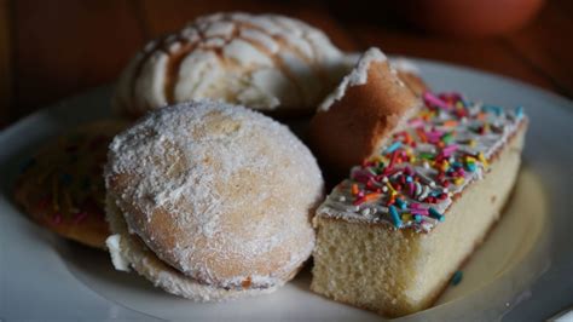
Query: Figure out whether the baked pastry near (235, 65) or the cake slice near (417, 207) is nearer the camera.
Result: I'd say the cake slice.
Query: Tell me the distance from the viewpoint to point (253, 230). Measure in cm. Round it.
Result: It's about 45 cm away.
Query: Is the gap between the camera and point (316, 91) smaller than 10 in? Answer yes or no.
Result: No
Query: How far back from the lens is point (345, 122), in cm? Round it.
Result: The camera is 49 cm from point (345, 122).
